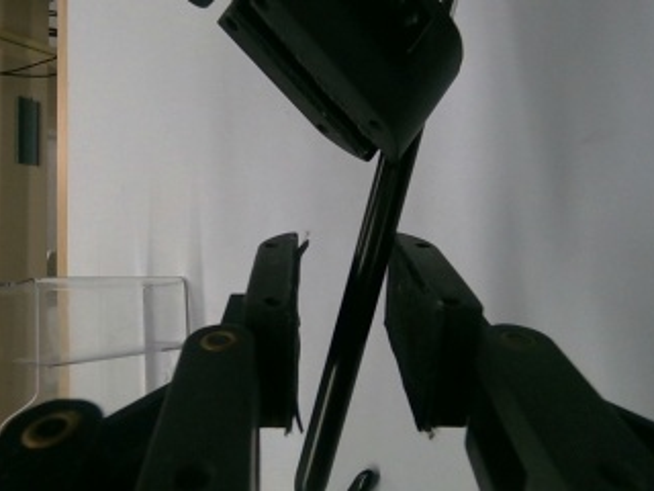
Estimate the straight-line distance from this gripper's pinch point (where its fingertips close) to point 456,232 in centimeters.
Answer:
6.6

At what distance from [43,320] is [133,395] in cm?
6.3

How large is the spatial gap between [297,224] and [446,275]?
0.457ft

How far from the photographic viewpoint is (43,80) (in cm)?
139.5

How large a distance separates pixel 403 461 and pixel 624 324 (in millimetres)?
92

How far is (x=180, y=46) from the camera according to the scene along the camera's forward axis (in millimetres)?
289

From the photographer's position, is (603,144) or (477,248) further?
(477,248)

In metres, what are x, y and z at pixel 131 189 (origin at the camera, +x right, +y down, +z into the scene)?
(-0.149, -0.043, 0.329)

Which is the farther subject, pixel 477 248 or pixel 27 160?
pixel 27 160

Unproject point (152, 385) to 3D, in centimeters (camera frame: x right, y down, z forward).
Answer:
(-9.9, 7.9, 24.4)

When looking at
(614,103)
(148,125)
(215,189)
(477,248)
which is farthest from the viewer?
(148,125)

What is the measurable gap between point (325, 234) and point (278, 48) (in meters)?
0.12

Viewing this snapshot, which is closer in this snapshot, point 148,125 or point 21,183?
point 148,125

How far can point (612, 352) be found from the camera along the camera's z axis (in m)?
0.13

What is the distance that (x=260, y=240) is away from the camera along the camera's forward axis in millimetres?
230

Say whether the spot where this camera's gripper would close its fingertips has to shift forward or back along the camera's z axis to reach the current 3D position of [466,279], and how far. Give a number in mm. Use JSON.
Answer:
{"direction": "forward", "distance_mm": 45}

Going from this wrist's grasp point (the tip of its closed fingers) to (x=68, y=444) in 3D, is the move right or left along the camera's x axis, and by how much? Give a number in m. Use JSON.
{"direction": "left", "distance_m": 0.035}

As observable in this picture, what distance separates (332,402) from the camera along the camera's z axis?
9.6cm

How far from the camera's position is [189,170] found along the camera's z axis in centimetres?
27.7

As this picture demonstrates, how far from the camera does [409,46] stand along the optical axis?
0.08m

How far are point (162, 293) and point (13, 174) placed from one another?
1360 mm

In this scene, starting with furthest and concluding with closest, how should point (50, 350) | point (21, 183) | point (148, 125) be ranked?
point (21, 183), point (148, 125), point (50, 350)

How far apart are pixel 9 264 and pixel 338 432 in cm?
147.8

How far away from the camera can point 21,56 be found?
134.8 centimetres

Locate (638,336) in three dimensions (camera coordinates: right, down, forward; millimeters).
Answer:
(85, 25, 126)

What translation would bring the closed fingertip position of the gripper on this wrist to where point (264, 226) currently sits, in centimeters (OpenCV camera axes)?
(-3.5, -1.7, 11.5)

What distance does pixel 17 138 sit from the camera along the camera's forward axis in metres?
1.31
